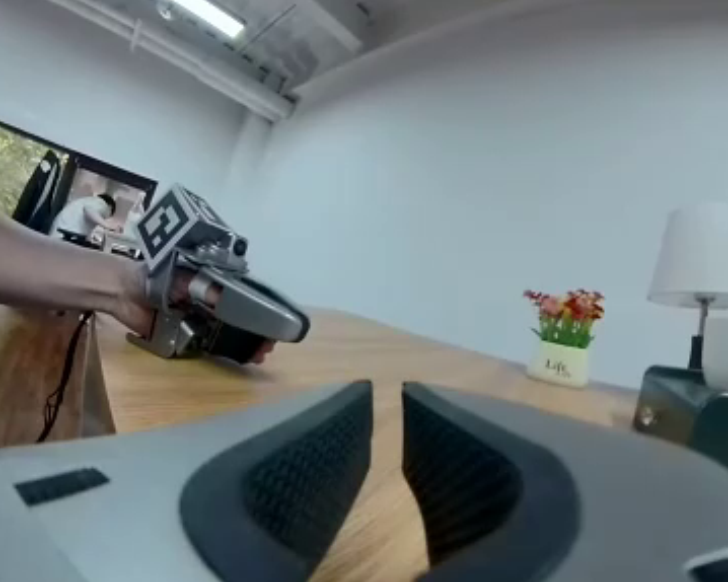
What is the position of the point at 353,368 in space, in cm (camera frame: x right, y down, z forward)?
(-1.4, 10.8, 42.9)

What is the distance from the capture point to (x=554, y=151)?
1.149 meters

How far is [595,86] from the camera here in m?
0.994

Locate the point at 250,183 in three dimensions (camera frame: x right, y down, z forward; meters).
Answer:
(-1.299, -1.176, 3.169)

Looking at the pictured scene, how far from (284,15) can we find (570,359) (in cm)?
330.3

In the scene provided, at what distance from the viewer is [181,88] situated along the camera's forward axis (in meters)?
2.690

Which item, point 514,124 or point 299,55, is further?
point 299,55

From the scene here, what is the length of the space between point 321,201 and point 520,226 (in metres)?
1.512

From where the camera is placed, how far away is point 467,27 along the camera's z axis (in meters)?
1.453

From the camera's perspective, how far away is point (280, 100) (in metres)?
2.880

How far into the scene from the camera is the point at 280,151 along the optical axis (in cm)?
286.8

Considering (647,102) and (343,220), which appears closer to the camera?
(647,102)

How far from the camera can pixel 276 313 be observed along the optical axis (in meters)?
0.255

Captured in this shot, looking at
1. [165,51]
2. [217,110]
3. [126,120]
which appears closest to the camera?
[165,51]

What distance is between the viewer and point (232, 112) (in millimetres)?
3130

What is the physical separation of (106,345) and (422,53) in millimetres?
2372

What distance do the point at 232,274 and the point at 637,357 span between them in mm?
1343

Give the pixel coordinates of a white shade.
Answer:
(702, 256)
